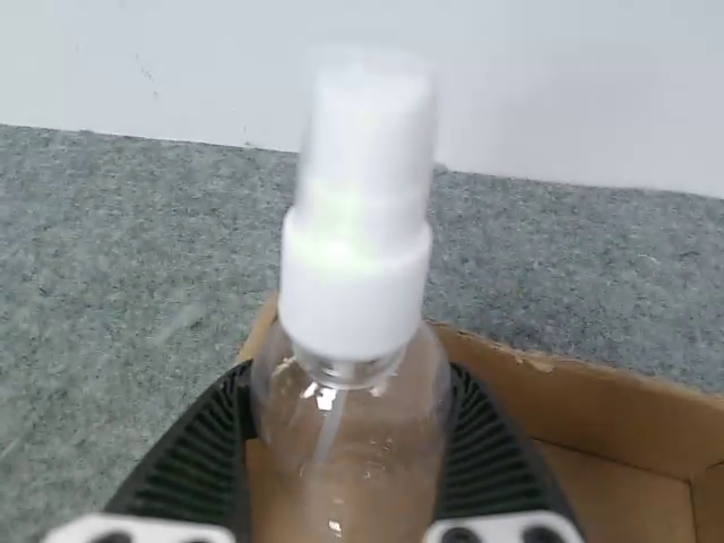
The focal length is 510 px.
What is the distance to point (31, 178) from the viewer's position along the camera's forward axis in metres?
0.276

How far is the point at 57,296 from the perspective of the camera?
22.8 centimetres

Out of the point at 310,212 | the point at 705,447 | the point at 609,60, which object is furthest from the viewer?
the point at 609,60

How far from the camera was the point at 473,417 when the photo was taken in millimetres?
103

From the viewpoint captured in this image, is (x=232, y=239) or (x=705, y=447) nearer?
(x=705, y=447)

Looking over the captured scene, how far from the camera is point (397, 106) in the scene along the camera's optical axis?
0.201ft

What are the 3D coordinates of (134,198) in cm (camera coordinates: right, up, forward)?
(-12.5, 3.9, 26.8)

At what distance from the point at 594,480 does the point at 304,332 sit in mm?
153

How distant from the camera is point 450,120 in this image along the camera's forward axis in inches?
10.46

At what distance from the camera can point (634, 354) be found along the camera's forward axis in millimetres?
217

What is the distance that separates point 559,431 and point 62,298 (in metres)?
0.214

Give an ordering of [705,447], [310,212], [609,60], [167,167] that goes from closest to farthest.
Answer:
[310,212]
[705,447]
[609,60]
[167,167]

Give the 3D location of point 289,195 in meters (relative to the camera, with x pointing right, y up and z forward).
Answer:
(-0.045, 0.042, 0.274)

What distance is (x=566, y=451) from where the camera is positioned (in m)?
0.189

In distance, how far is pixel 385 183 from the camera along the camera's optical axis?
0.065 metres

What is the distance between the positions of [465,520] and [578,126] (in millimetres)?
231

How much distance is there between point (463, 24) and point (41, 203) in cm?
22.7

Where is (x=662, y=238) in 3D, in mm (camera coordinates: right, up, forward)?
(147, 18, 260)

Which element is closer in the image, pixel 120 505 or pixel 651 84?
pixel 120 505

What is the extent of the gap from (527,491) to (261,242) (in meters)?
0.193

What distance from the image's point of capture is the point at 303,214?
0.232 ft

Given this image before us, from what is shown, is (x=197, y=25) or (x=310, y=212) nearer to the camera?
(x=310, y=212)

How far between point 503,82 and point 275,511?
210 mm
